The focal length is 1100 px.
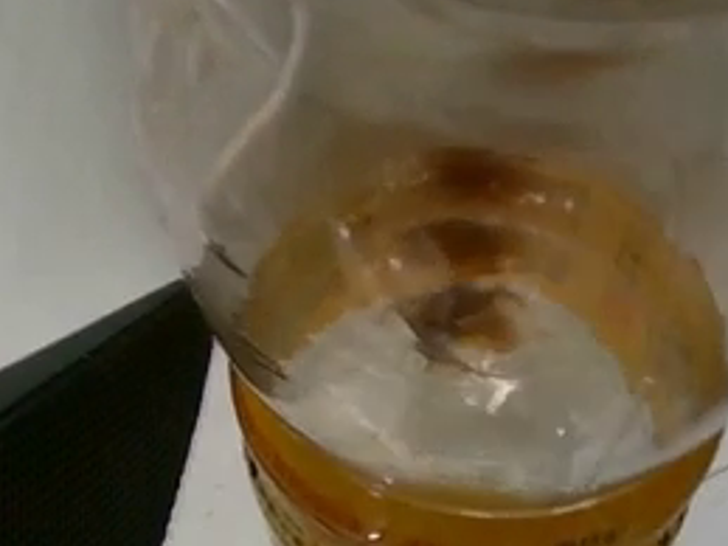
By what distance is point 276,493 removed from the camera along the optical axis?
0.414ft

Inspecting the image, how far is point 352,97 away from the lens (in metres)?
0.122

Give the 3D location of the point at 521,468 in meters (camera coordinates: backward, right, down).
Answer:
(-0.112, 0.016, 0.020)

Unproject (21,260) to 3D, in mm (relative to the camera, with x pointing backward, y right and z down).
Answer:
(-166, -48, -2)

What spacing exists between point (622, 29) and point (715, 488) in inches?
5.23

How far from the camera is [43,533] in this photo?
11.2 cm

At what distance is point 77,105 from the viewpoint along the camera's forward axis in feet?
0.466

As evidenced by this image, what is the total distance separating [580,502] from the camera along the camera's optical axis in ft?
0.370

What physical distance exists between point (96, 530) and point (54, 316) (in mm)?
60

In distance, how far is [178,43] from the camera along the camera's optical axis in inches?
5.11

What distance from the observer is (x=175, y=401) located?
14.5 centimetres

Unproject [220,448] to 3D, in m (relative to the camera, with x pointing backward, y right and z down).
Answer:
(-0.208, -0.025, 0.031)

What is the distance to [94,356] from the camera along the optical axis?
0.403ft

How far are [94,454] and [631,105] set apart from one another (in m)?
0.068

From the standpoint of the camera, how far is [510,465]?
0.366ft
